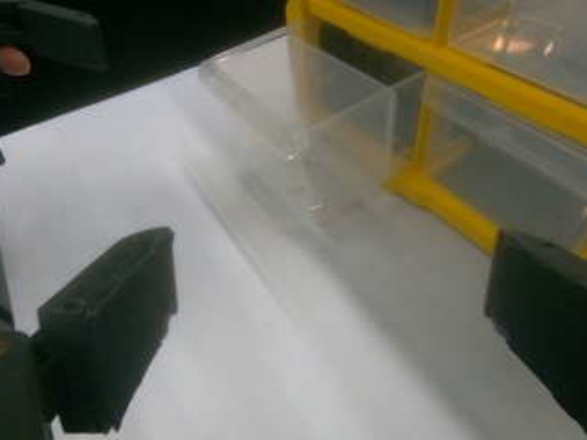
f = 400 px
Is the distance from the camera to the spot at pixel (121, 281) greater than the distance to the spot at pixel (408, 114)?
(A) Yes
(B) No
(B)
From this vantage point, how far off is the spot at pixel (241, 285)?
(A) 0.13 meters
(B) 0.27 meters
(B)
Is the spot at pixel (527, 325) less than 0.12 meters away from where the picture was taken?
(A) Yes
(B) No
(A)
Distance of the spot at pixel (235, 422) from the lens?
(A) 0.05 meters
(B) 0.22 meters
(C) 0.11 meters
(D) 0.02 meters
(B)
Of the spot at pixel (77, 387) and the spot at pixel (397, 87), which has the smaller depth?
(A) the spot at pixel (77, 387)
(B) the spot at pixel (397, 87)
(A)
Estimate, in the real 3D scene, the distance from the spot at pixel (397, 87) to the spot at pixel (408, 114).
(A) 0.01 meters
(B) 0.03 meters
(B)
